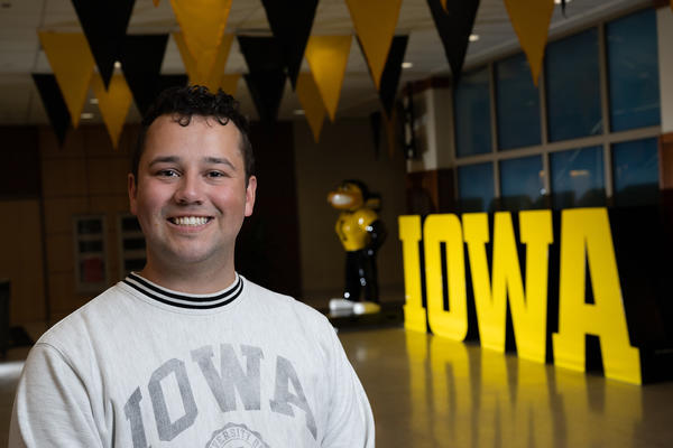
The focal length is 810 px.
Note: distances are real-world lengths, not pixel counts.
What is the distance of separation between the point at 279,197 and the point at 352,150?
59.5 inches

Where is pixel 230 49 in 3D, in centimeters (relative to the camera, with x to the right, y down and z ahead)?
(-97, -160, 739)

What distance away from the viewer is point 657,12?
6211mm

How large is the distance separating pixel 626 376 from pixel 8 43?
5533mm

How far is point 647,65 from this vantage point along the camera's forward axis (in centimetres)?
653

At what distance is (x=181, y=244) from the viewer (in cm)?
118

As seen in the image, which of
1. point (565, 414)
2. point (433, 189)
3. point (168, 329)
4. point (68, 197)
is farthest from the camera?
point (68, 197)

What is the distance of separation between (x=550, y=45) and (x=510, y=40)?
0.39 metres

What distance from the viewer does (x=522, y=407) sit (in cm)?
481

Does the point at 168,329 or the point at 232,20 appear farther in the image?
the point at 232,20

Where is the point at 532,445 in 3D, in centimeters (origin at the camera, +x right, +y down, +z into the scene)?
(97, 110, 400)

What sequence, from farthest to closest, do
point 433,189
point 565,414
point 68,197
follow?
point 68,197, point 433,189, point 565,414

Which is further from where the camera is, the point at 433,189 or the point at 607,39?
the point at 433,189

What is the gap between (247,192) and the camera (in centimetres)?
132

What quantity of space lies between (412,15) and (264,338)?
565 centimetres

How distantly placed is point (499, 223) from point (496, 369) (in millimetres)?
1405

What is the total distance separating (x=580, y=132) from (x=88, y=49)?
4397 millimetres

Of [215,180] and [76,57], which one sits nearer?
[215,180]

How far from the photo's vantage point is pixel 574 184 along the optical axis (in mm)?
7637

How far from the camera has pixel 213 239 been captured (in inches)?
47.3

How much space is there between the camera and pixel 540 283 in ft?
20.7

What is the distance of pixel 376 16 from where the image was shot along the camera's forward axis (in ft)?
14.9

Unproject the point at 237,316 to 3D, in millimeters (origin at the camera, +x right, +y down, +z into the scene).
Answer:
(-149, 139, 1211)
